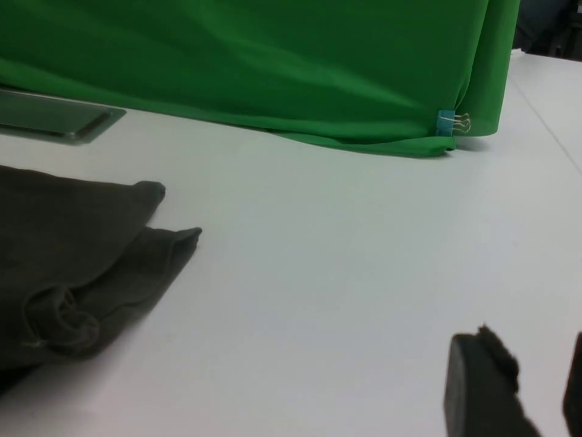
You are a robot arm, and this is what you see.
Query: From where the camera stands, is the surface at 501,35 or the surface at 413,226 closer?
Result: the surface at 413,226
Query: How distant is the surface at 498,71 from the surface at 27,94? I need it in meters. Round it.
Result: approx. 0.57 m
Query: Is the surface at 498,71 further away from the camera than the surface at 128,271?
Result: yes
